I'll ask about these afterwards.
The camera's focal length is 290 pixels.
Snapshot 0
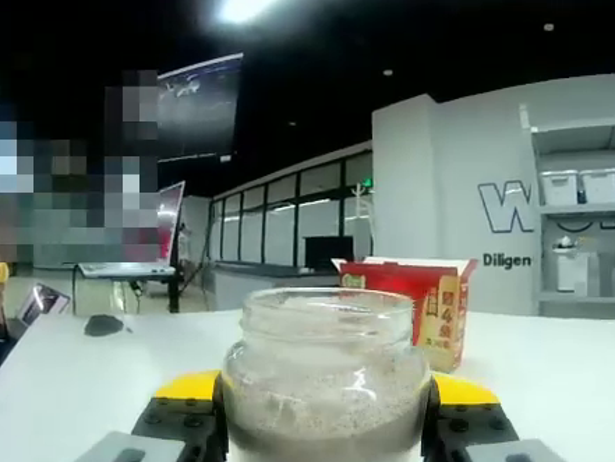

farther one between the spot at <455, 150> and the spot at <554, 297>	spot at <455, 150>
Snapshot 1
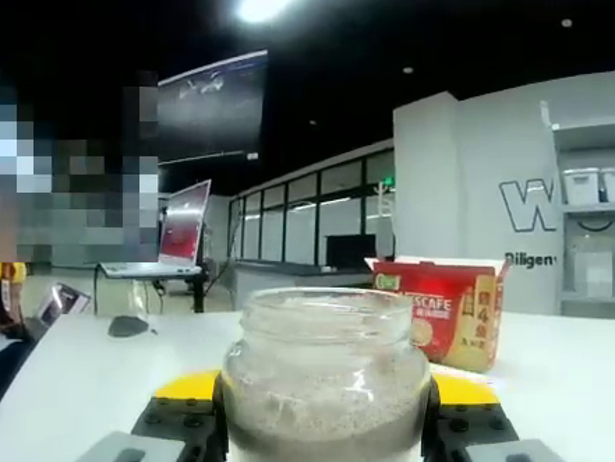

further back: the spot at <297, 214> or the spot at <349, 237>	spot at <297, 214>
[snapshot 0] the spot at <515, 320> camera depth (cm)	68.9
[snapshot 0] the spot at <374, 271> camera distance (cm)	51.1
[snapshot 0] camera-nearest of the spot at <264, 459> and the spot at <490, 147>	spot at <264, 459>
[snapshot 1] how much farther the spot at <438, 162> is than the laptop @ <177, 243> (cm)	166.0
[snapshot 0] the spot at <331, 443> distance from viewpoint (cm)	6.5
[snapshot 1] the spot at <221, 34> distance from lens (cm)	202.6
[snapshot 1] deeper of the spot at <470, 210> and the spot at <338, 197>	spot at <338, 197>
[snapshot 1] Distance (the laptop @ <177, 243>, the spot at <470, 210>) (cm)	251.0
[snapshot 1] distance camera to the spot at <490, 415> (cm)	6.3
